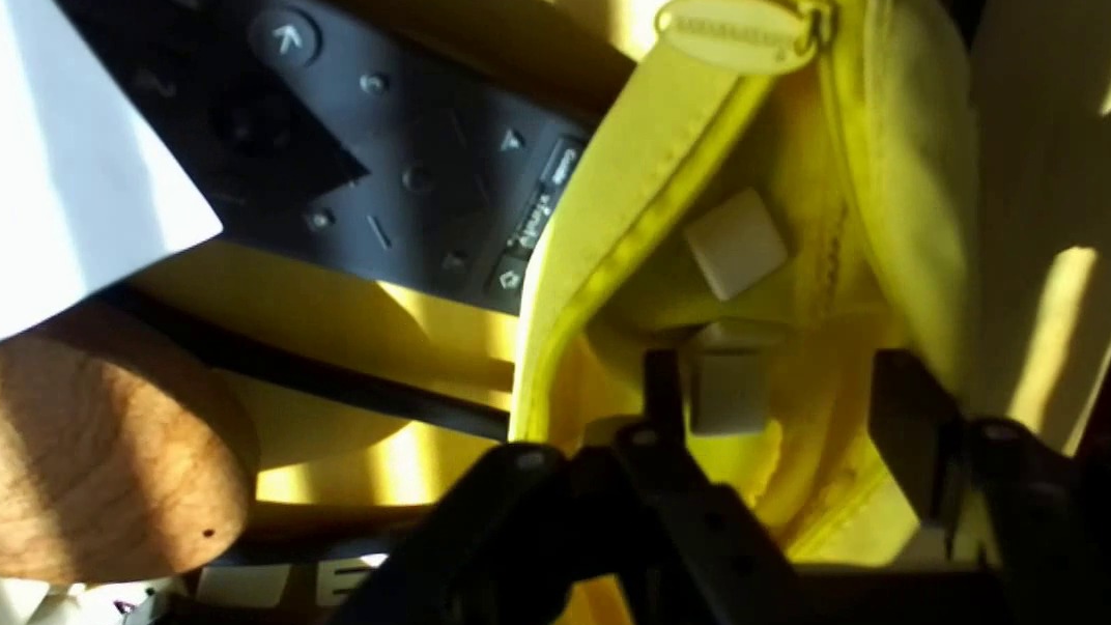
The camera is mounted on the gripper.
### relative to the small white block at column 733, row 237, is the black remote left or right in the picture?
left

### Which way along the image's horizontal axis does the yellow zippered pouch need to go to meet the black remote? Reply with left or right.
left

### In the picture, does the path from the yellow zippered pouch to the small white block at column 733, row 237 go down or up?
down

